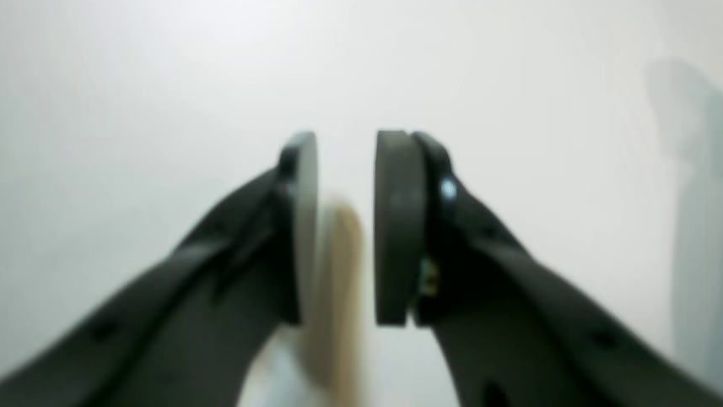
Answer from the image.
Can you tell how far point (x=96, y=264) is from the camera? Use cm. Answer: 13.1 centimetres
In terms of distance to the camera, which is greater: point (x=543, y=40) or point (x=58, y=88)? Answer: point (x=543, y=40)
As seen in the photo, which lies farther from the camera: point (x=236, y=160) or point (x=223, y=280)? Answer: point (x=236, y=160)
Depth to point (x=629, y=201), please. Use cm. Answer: 18.7 centimetres
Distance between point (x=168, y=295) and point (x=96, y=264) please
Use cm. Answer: 8.0 centimetres
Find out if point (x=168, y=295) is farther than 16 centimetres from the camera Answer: no
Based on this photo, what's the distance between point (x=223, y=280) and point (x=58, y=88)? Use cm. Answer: 9.6 centimetres
